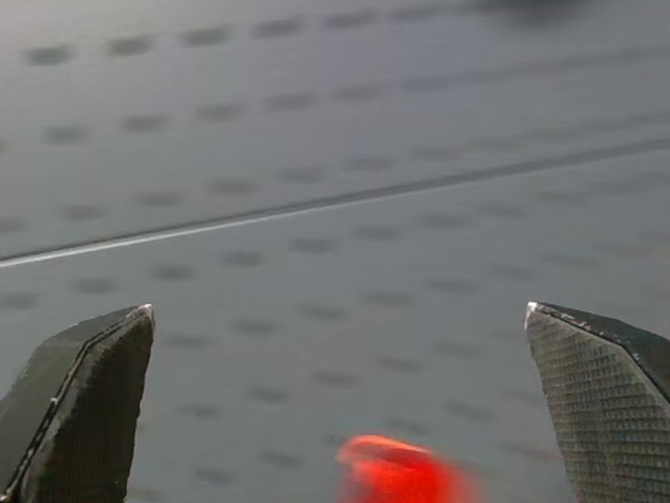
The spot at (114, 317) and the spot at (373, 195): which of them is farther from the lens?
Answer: For the spot at (114, 317) versus the spot at (373, 195), the deeper object is the spot at (373, 195).
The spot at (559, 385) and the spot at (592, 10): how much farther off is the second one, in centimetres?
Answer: With the spot at (559, 385) set to zero depth, the spot at (592, 10) sits at 14.3 centimeters.
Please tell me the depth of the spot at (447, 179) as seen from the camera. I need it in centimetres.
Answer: In this image, the depth of the spot at (447, 179) is roughly 23.0 centimeters.
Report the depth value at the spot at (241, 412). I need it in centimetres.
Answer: From the lens, the spot at (241, 412) is about 21.3 centimeters away.
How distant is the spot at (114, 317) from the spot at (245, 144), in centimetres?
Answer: As the crow flies, the spot at (245, 144) to the spot at (114, 317) is 13.0 centimeters.
